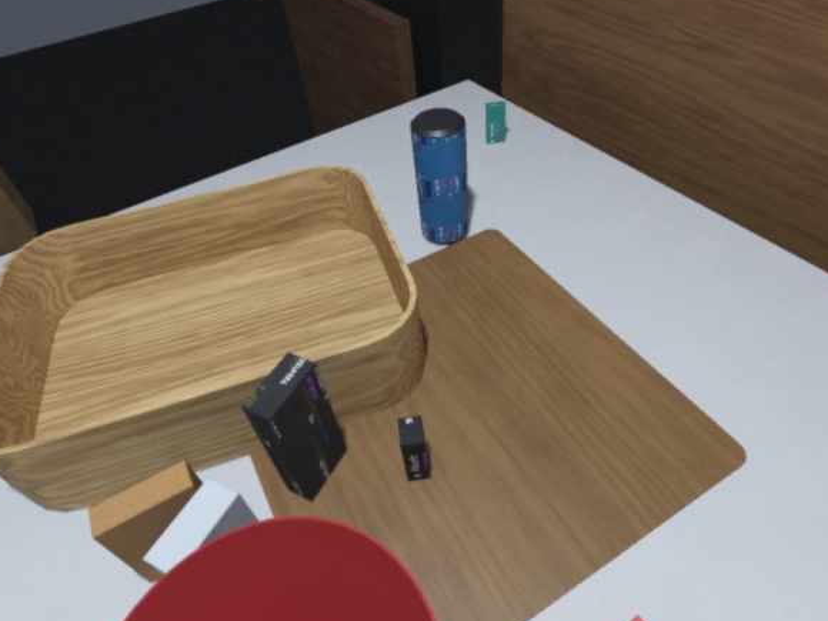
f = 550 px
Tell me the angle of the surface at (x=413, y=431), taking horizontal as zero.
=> roughly 0°
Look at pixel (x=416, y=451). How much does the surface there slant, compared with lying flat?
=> roughly 89°
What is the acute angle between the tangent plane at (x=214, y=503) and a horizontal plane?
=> roughly 0°
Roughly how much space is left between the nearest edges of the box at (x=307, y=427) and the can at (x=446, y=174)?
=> roughly 9.9 inches
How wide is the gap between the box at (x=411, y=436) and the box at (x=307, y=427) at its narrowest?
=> roughly 1.8 inches
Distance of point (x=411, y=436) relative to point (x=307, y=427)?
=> roughly 2.8 inches
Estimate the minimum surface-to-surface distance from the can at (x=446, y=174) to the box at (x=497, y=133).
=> roughly 6.4 inches
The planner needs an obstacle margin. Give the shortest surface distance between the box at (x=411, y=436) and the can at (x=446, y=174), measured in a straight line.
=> roughly 9.7 inches
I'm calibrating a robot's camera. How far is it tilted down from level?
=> roughly 46°
